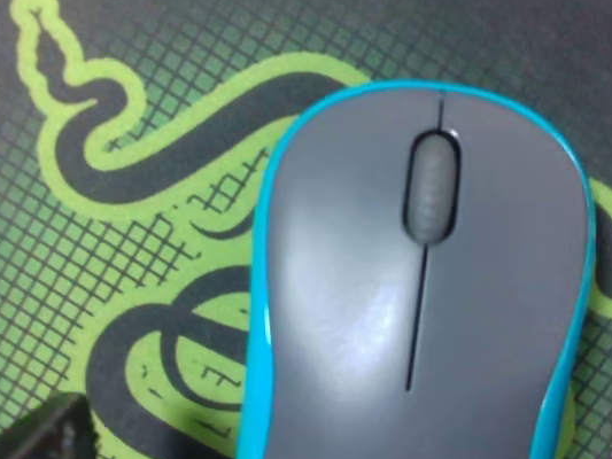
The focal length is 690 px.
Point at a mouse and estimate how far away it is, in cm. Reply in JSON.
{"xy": [423, 262], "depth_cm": 10.8}
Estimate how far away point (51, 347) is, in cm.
14.6
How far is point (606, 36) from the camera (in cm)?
13.1
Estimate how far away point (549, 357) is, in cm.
10.9
